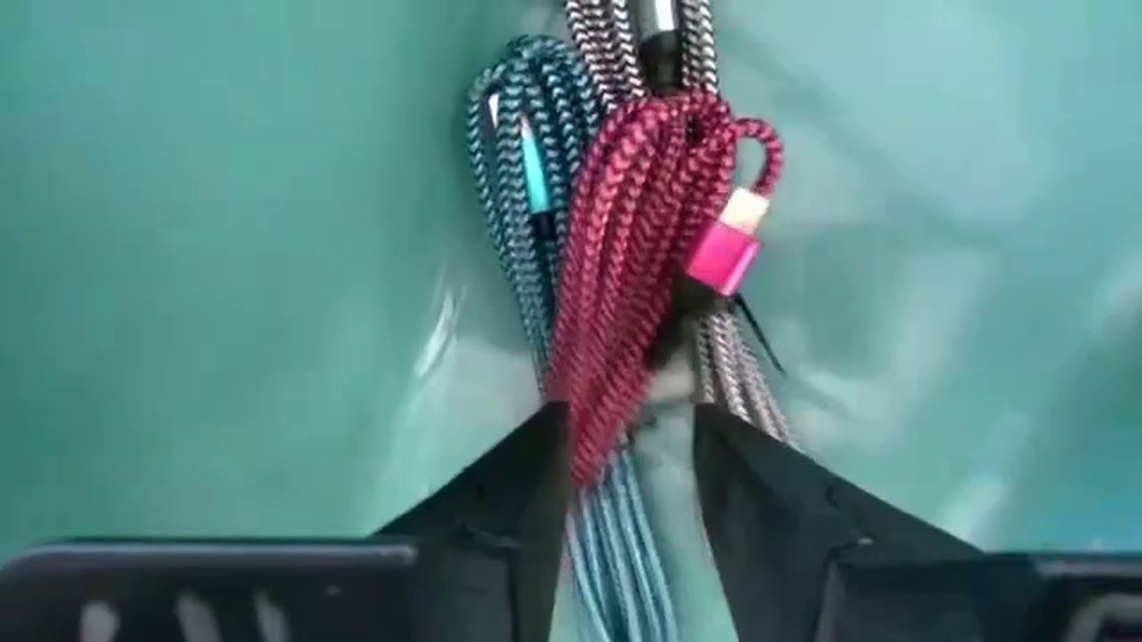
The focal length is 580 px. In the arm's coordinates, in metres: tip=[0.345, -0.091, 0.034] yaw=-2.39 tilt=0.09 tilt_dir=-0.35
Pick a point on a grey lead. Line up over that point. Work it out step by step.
Grey lead: pixel (723, 364)
Going straight down, the gripper lands at: (628, 417)
Offset right in the image ≈ 0.018 m
Offset up in the image ≈ 0.009 m
Image right, in the arm's axes = (cos(yaw), sin(yaw)) = (cos(-2.39), sin(-2.39)) = (-0.731, -0.683)
Image up, in the arm's axes = (-sin(yaw), cos(yaw)) = (0.683, -0.731)
Move = offset right × image right + offset up × image up = 0.018 × (-0.731, -0.683) + 0.009 × (0.683, -0.731) = (-0.007, -0.019) m
New position = tip + move = (0.345, -0.091) + (-0.007, -0.019) = (0.338, -0.110) m
Distance to move = √((-0.007)² + (-0.019)²) = 0.02025 m
Lined up before moving (within 0.02 m)? 0.02025 ≥ 0.02, so no
